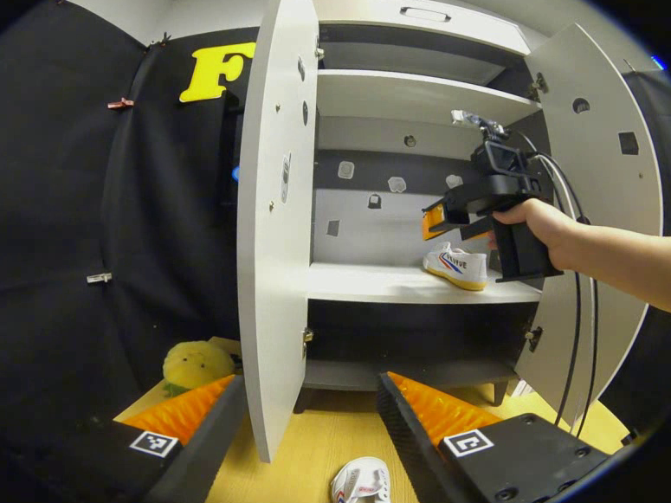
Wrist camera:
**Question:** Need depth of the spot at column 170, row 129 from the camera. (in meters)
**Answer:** ~0.748 meters

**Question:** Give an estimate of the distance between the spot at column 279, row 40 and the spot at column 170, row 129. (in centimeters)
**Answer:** ~81.9 centimeters

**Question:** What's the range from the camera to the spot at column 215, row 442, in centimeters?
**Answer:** ~8.6 centimeters

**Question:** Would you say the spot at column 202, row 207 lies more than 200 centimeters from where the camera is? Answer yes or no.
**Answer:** no

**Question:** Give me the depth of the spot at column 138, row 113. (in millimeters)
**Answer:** ~703 millimeters

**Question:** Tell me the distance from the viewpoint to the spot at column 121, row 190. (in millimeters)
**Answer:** ~718 millimeters

